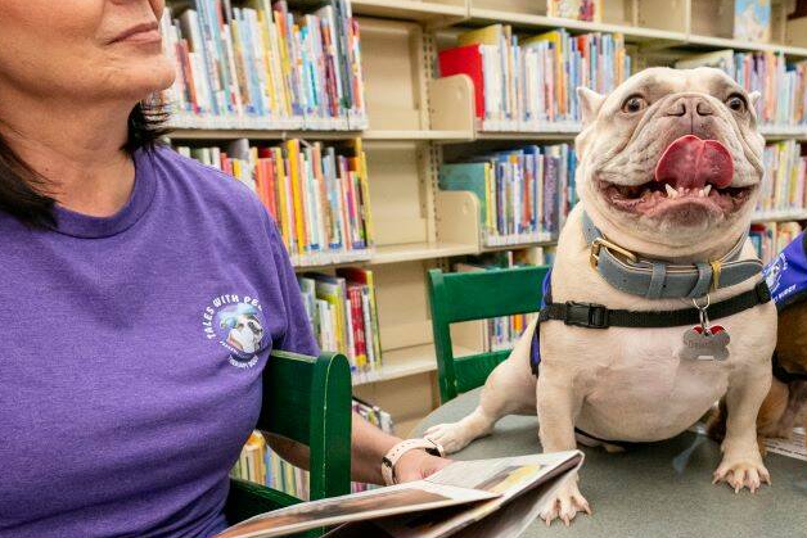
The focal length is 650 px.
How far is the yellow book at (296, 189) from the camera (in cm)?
188.0
